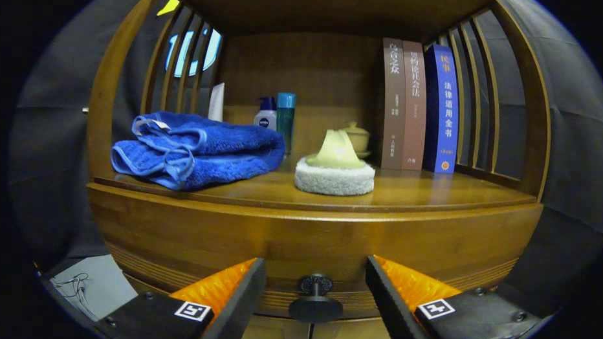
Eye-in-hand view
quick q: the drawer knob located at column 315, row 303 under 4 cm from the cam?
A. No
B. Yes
A
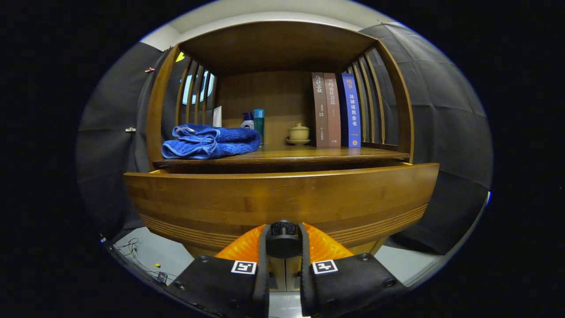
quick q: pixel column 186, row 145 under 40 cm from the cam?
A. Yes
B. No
A
